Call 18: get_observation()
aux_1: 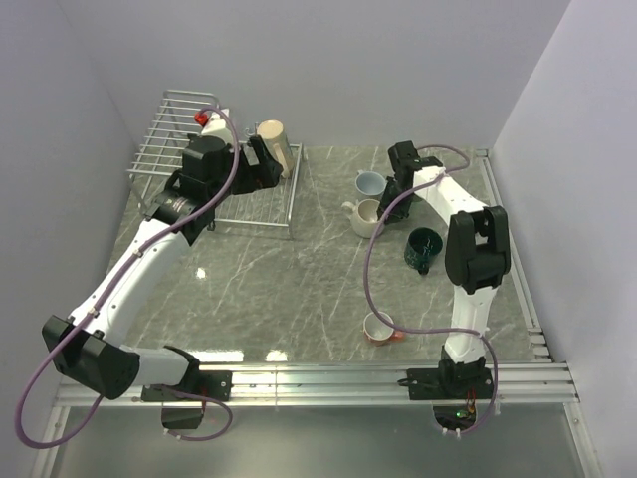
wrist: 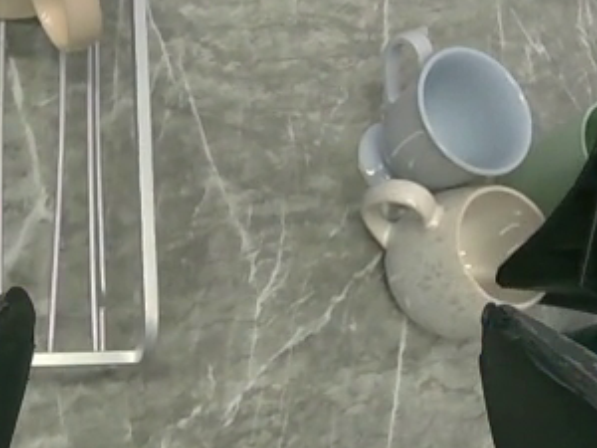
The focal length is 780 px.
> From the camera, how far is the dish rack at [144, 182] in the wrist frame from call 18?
approx. 45.9 cm
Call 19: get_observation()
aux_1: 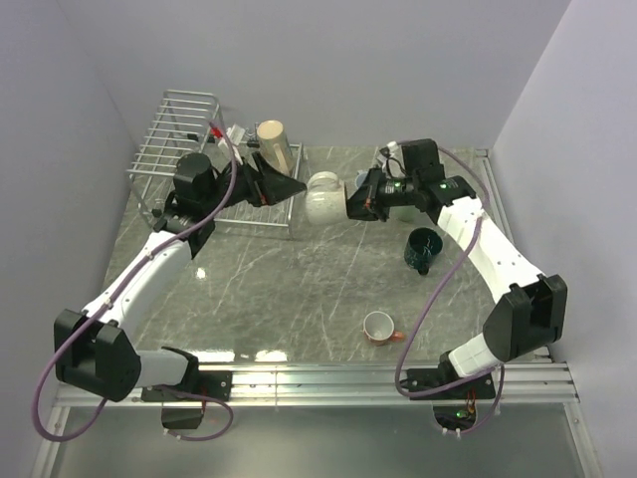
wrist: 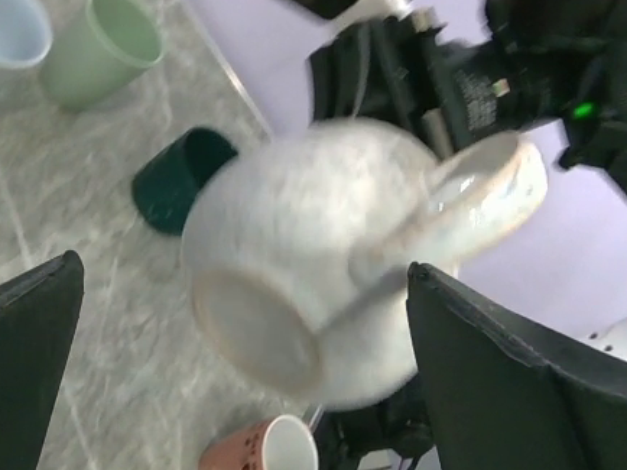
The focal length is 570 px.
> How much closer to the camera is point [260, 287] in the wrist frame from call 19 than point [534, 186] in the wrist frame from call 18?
38.1 cm
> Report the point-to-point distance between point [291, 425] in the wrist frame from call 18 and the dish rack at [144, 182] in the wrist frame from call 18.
approx. 17.3 cm
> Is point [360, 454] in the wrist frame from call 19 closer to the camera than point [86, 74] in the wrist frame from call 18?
no
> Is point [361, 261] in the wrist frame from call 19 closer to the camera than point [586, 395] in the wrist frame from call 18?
no
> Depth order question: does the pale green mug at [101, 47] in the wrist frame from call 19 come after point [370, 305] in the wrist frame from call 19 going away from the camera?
yes
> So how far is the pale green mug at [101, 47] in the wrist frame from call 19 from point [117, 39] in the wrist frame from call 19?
approx. 6.4 cm
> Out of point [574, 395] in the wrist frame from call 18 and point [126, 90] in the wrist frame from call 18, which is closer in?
point [574, 395] in the wrist frame from call 18
